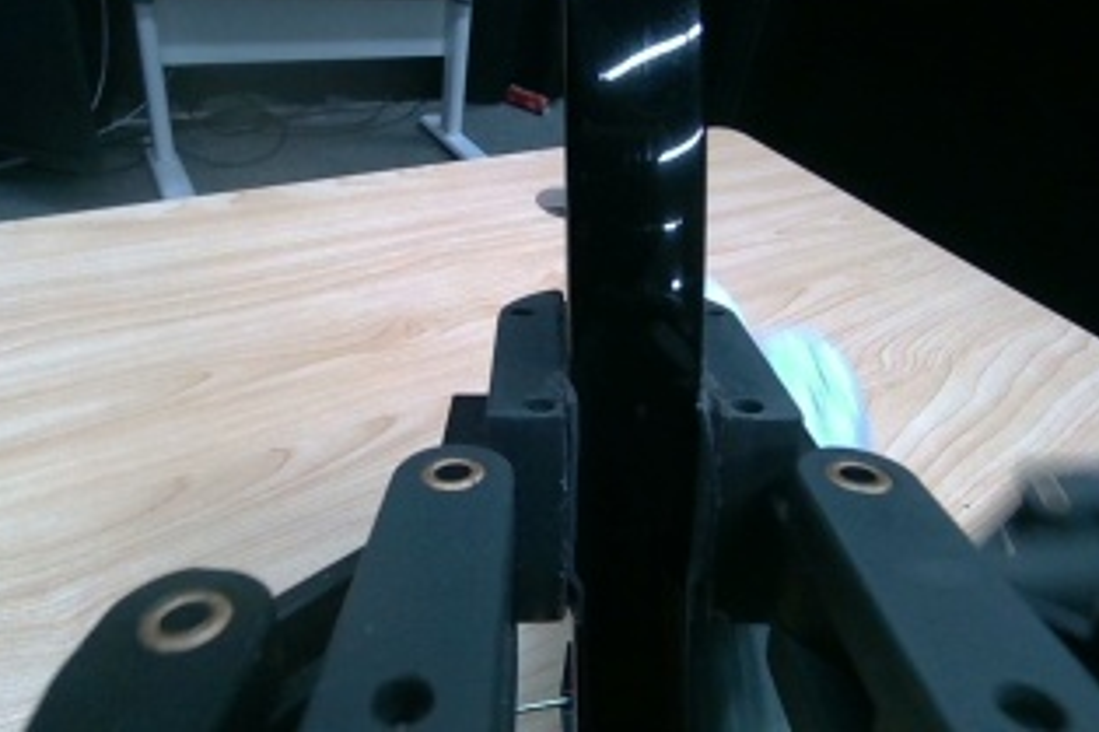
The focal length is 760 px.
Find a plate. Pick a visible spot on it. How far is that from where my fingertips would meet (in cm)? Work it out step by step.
Where the fingertips would meet: pixel (600, 363), depth: about 11.4 cm
Plate: pixel (635, 243), depth: about 8.1 cm
Ahead = object depth - fingertip depth = 8.1 - 11.4 = -3.3 cm
Right of the fingertips: about 0.1 cm
Down from the fingertips: about -1.5 cm
Straight-line distance = sqrt(ahead^2 + right^2 + down^2) = sqrt((-3.3)^2 + 0.1^2 + (-1.5)^2) = 3.6 cm
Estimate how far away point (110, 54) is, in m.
1.678
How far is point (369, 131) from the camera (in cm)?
212.2
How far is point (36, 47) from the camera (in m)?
1.397
